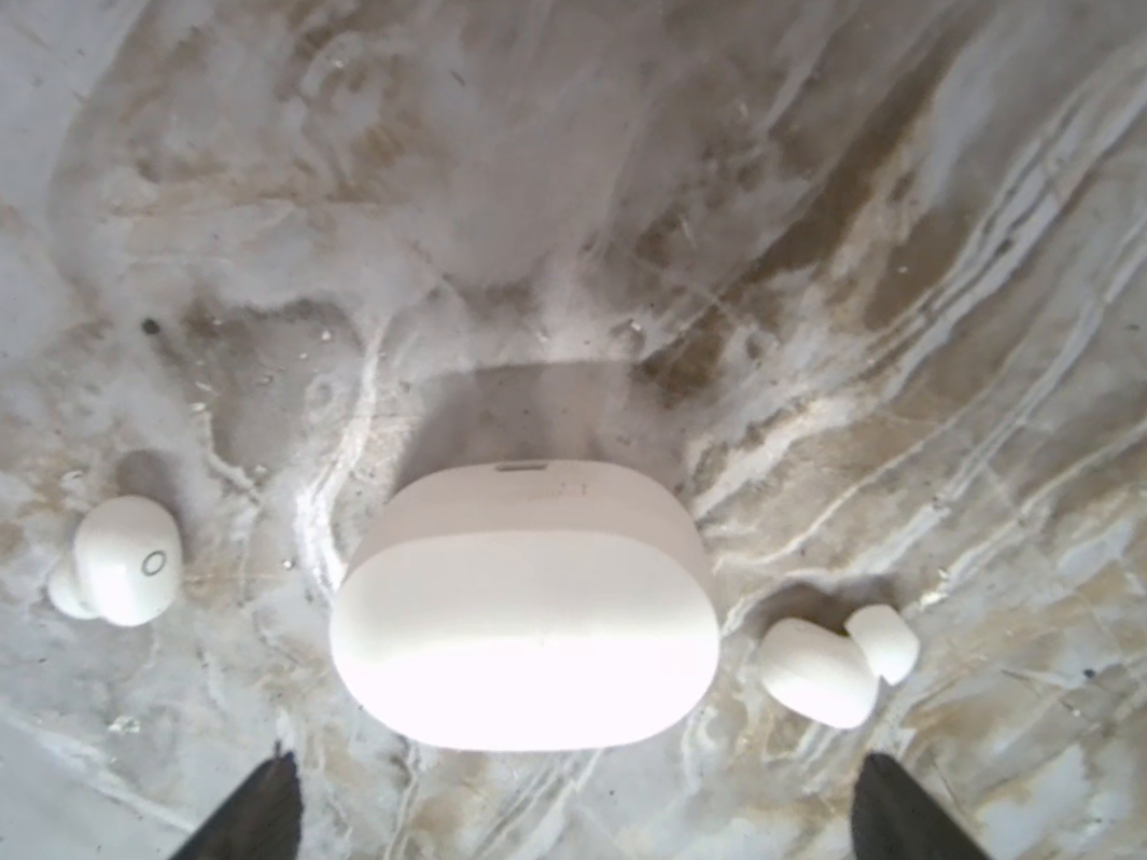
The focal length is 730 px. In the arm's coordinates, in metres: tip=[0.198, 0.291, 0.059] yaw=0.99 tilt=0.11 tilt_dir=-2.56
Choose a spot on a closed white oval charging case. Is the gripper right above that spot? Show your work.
Closed white oval charging case: pixel (521, 612)
Going straight down, the gripper lands at: (580, 684)
Error right in the image ≈ -0.008 m
Error up in the image ≈ 0.013 m
Image right, in the arm's axes = (cos(yaw), sin(yaw)) = (cos(0.99), sin(0.99)) = (0.549, 0.836)
Image up, in the arm's axes = (-sin(yaw), cos(yaw)) = (-0.836, 0.549)
Move = error right * image right + error up * image up = -0.008 * (0.549, 0.836) + 0.013 * (-0.836, 0.549) = (-0.015, 0.000) m
Goal = tip + move = (0.198, 0.291) + (-0.015, 0.000) = (0.183, 0.291) m
Length of the move = sqrt((-0.015)^2 + 0.000^2) = 0.015 m
Lined up (within 0.02 m)? 0.015 < 0.02, so yes
